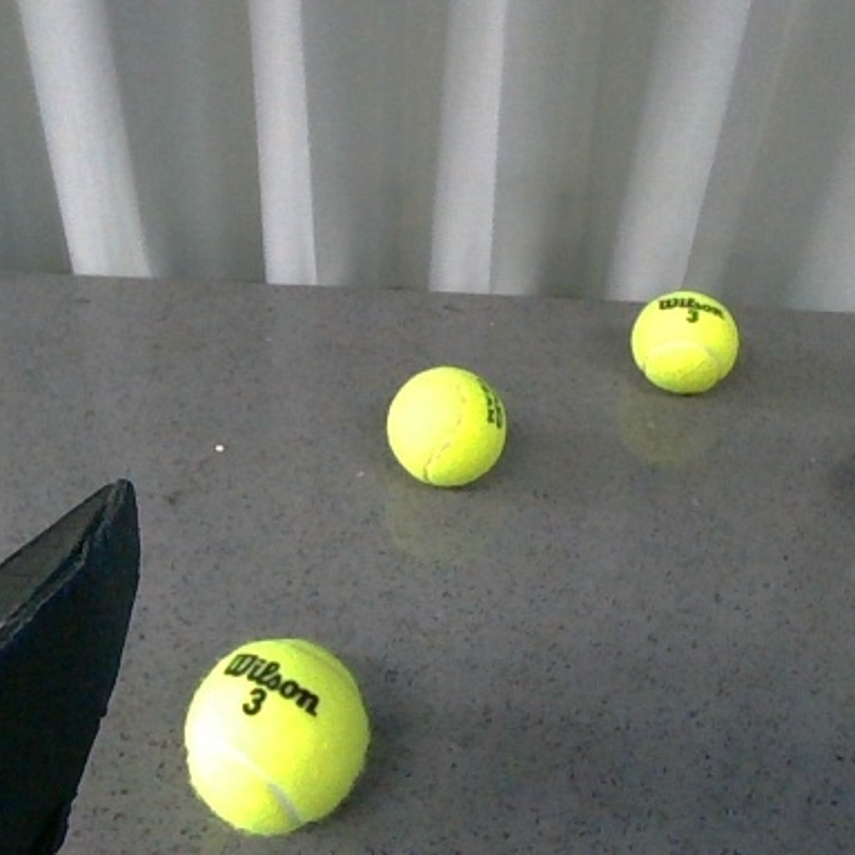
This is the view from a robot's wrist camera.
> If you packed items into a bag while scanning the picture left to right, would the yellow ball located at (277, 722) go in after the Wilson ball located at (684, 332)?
No.
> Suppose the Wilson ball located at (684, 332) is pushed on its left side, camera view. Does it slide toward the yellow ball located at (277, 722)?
No.
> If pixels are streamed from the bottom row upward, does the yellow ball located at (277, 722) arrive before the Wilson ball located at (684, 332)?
Yes.
